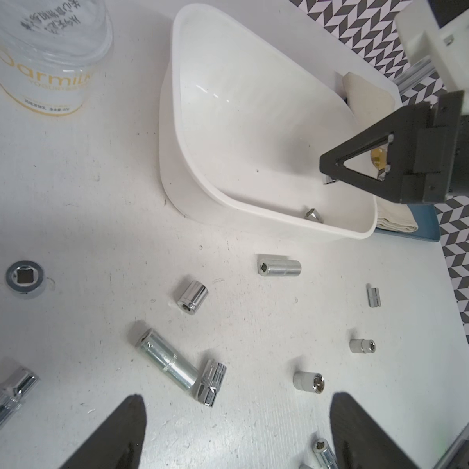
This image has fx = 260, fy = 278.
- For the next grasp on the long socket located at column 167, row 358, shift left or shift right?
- Easy: left.
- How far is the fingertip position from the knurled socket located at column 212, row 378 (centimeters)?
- approx 11.3 cm
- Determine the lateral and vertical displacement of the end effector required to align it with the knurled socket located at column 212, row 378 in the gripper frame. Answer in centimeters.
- It's 0.5 cm left and 8.6 cm down in the gripper's frame.
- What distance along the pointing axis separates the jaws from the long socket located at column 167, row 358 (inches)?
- 2.6 in from the fingertips.
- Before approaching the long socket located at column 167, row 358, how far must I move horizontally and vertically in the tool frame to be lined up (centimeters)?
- The alignment correction needed for the long socket located at column 167, row 358 in gripper coordinates is 3.6 cm left and 6.0 cm down.
